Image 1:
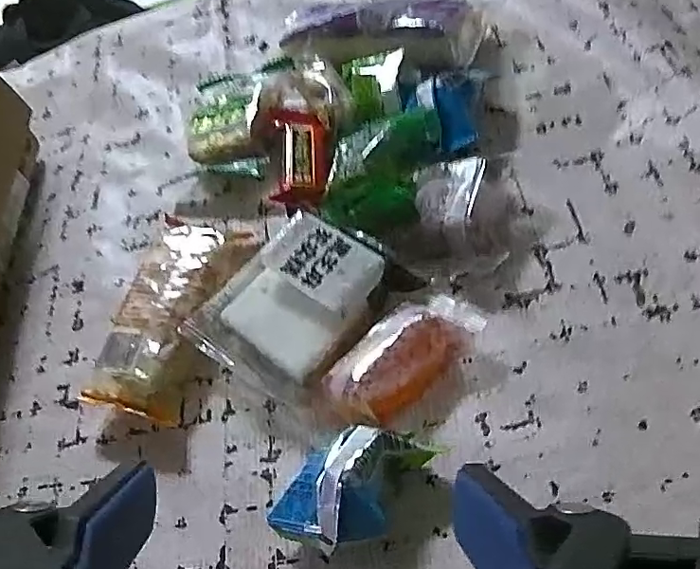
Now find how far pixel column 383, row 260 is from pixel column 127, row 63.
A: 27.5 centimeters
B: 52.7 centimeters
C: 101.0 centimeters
A
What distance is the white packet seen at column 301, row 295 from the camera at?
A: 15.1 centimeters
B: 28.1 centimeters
B
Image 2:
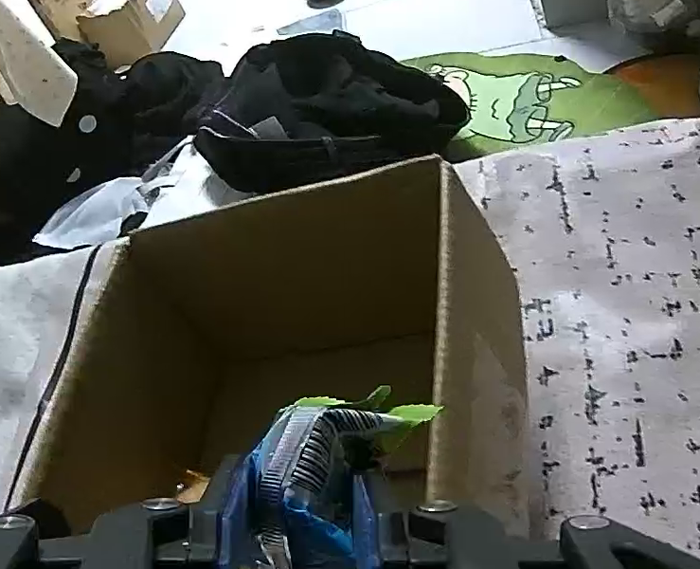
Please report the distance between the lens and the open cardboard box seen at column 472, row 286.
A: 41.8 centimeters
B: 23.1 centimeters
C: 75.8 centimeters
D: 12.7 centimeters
B
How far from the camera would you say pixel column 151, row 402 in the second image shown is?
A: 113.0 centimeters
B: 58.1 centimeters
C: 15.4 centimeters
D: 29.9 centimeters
D
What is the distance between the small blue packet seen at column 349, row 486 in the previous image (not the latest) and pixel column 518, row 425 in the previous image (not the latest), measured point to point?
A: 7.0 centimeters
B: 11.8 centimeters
A
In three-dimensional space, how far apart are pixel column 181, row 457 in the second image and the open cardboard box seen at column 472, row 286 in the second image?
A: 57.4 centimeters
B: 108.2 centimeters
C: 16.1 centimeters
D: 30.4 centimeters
C
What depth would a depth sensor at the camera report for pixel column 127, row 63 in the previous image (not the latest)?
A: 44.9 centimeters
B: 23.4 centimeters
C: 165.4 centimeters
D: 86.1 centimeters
A
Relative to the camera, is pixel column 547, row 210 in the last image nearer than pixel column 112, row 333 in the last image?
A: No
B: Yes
A
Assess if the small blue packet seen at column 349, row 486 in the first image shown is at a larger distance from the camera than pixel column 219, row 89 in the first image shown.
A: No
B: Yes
A
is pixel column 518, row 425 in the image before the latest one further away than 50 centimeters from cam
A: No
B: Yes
A
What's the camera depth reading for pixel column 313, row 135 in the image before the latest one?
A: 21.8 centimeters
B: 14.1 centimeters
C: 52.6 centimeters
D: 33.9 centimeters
D
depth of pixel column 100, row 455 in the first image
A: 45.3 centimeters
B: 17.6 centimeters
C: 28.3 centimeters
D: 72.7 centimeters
C
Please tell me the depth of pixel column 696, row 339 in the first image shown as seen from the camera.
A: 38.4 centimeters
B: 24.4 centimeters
B
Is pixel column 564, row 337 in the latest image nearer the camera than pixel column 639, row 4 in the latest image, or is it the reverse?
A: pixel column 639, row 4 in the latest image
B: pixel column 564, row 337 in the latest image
B
